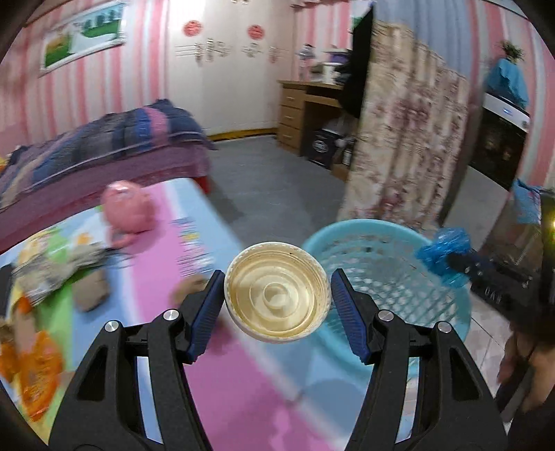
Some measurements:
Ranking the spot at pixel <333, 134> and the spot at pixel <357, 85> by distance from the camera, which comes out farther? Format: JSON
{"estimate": "spot at pixel <333, 134>"}
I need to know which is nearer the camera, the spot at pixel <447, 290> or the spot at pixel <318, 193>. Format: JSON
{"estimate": "spot at pixel <447, 290>"}
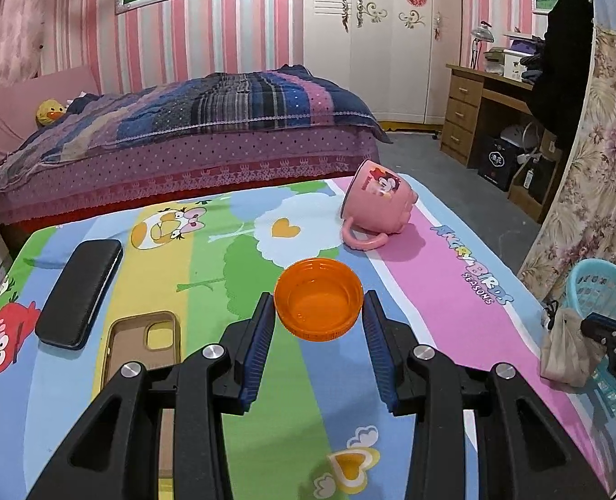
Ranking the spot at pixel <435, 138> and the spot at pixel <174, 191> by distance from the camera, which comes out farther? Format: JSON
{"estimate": "spot at pixel <435, 138>"}
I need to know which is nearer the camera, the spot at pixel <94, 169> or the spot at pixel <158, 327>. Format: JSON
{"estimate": "spot at pixel <158, 327>"}
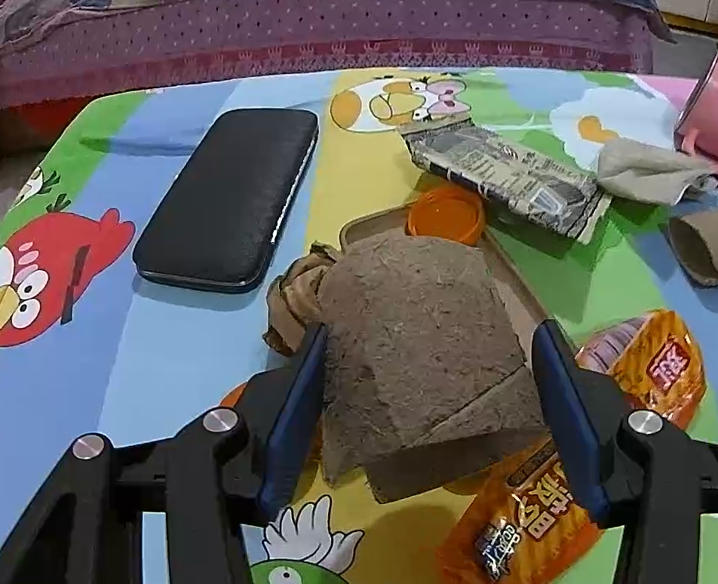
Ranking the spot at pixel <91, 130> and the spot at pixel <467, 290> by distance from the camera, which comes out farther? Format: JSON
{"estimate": "spot at pixel <91, 130>"}
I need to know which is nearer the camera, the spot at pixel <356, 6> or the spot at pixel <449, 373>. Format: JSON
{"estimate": "spot at pixel <449, 373>"}
